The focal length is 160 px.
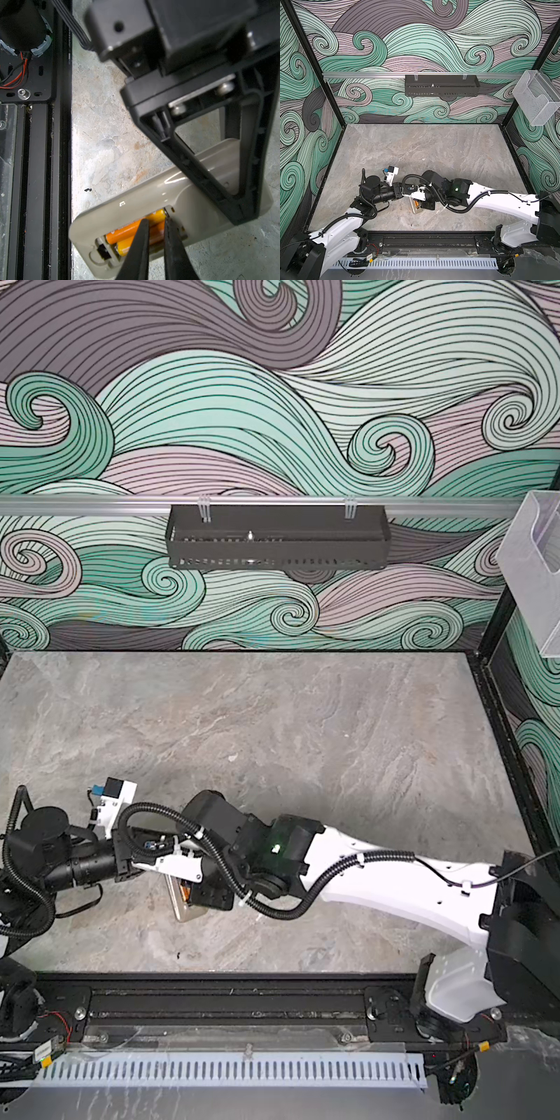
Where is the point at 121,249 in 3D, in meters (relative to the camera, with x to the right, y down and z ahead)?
(-0.011, 0.066, 0.103)

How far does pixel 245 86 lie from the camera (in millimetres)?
59

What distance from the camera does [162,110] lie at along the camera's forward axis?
0.07m

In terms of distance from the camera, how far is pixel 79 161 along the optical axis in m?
0.24

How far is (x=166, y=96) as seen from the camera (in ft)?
0.20

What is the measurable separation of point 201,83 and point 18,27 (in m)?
0.26

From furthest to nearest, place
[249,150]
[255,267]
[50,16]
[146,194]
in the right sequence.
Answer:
[50,16] → [255,267] → [146,194] → [249,150]

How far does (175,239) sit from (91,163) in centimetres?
19.0

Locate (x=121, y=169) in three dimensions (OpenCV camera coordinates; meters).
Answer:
(-0.026, 0.041, 0.241)

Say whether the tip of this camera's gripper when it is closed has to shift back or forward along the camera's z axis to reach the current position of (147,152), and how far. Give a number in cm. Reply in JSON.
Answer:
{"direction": "forward", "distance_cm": 15.2}

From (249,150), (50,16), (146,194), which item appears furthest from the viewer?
(50,16)

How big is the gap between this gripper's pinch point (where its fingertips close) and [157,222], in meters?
0.003

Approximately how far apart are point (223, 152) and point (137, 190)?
2.18 inches

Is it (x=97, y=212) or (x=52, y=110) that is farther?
(x=52, y=110)

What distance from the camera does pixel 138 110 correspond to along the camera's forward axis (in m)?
0.07

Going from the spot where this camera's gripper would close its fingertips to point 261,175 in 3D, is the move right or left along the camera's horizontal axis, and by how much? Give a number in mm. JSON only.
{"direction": "right", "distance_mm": 51}

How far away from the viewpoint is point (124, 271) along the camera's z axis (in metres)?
0.06

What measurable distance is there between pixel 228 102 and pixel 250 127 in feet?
0.05

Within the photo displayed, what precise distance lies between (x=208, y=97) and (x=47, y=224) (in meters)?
0.25

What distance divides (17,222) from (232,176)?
0.26 metres

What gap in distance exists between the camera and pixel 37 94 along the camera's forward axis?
0.25m

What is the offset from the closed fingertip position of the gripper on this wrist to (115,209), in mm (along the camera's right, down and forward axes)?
(-23, -8, 7)

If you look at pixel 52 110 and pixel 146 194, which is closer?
pixel 146 194

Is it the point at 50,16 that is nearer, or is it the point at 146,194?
the point at 146,194

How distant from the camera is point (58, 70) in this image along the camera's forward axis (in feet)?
0.86

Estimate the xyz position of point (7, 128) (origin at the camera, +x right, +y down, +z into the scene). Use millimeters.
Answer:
(-184, -16, 240)

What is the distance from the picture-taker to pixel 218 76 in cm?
5.8
